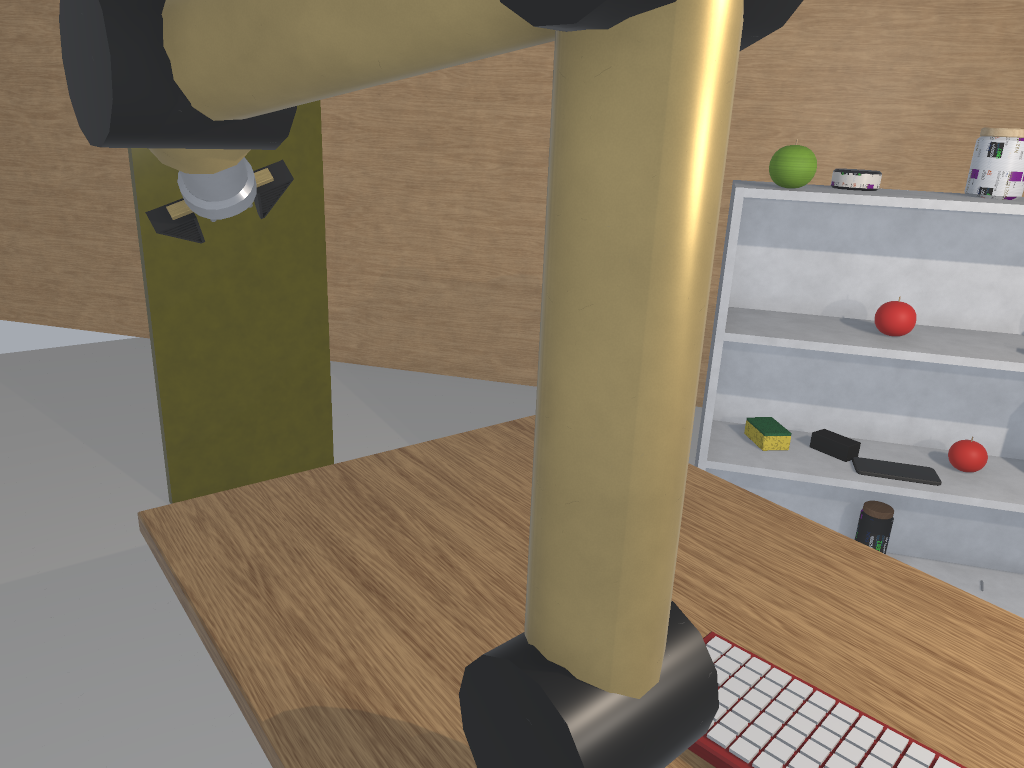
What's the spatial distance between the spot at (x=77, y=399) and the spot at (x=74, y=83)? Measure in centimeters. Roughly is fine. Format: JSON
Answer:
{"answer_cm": 302}
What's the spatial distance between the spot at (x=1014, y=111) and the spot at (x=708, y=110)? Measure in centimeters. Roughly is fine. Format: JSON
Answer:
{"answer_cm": 309}
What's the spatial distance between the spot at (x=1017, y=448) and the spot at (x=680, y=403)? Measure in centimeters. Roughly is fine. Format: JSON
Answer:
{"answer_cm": 154}
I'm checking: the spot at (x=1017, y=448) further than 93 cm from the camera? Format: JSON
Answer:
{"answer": true}
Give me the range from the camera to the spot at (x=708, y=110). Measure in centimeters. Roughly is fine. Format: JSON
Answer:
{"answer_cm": 32}
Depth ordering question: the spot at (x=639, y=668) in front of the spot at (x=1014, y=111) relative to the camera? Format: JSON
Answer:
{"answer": true}
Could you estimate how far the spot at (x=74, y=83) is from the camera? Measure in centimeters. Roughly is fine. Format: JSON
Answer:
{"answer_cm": 50}
